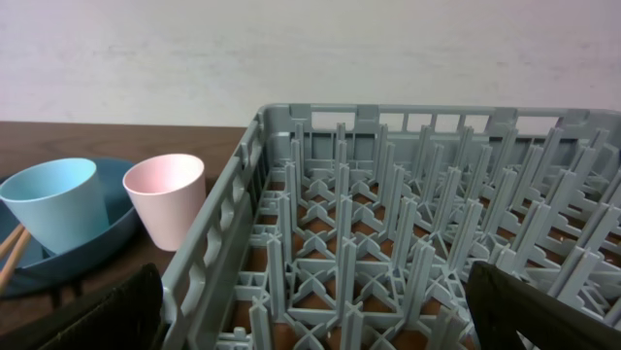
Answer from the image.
- Lateral offset, tool tip to the small light-blue cup at pixel (56, 210) (mm)? Leave out the unit. Positive means right.
= -223
- you're the gripper. is the dark-blue plate at pixel (46, 268) less than 100 mm from your fingertips? Yes or no?
= No
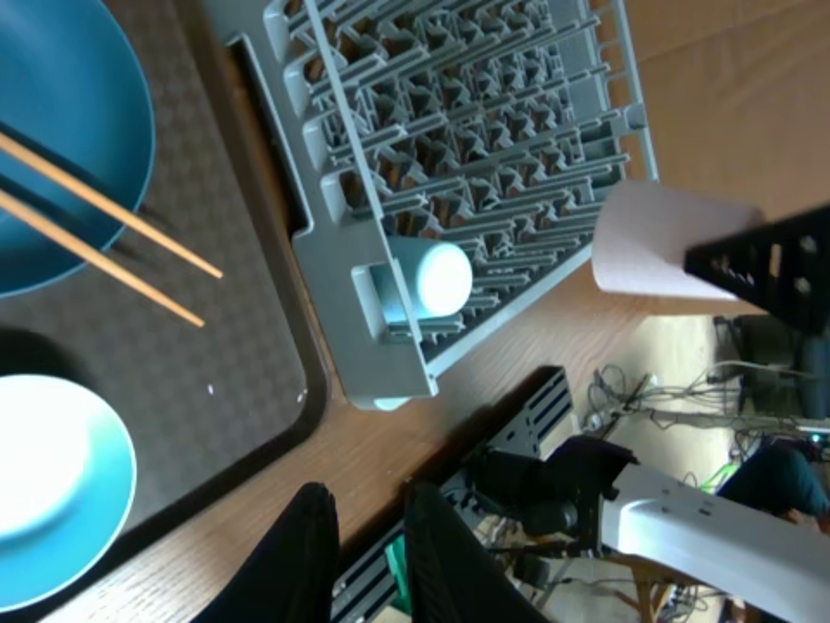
- Lateral offset, tool tip to the dark-blue plate at pixel (31, 59) (mm)? Leave out the unit. Positive means right.
= -199
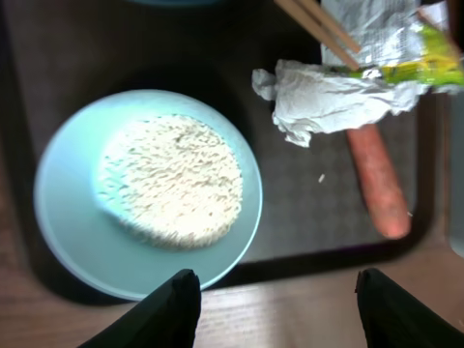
- Lateral offset, tool tip to the pale-blue bowl at pixel (115, 262) (mm)? Leave out the unit. Use signs: + is right.
= -98
